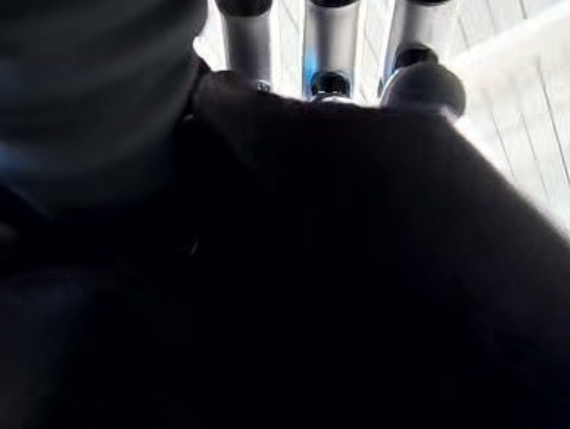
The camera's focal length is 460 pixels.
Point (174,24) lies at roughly 6 centimetres from the camera.
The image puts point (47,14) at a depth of 6 centimetres.
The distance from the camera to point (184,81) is 7 centimetres.
